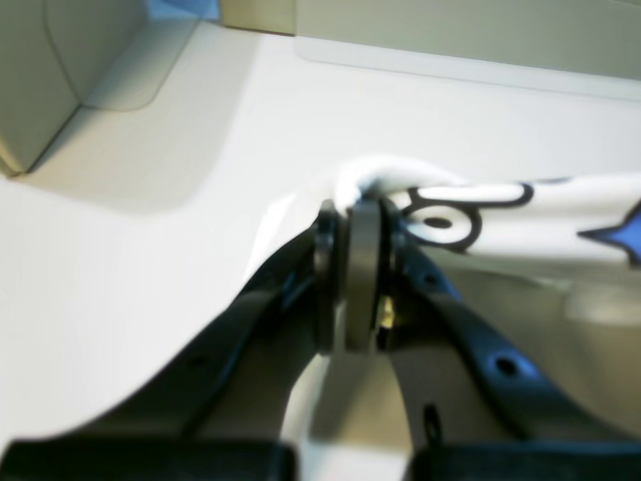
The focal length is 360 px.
Input: how far away is the surface at (591, 162) from the camera in this shot
(A) 166.8 cm (B) 40.4 cm (C) 82.1 cm
Output: (B)
Input: how far away is the surface at (86, 72) from the camera in this shot
(A) 80.6 cm (B) 38.6 cm
Output: (B)
Input: how far away is the surface at (490, 41) from the camera in this shot
(A) 93.8 cm (B) 47.8 cm
Output: (B)
Input: how far away is the surface at (72, 377) from the camera in this shot
(A) 72.1 cm (B) 124.3 cm (C) 41.8 cm (D) 24.2 cm
Output: (D)
